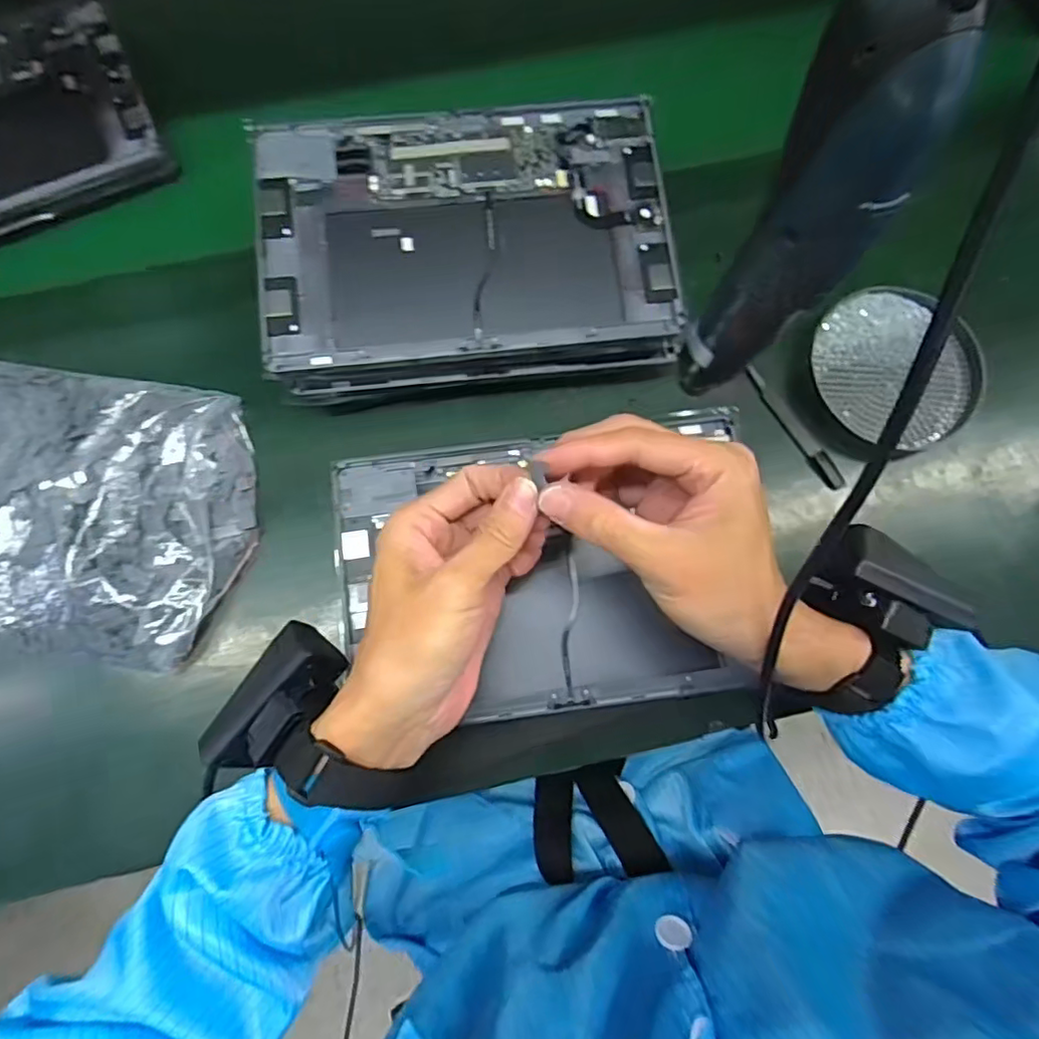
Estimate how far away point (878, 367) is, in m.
0.394
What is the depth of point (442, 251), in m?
0.371
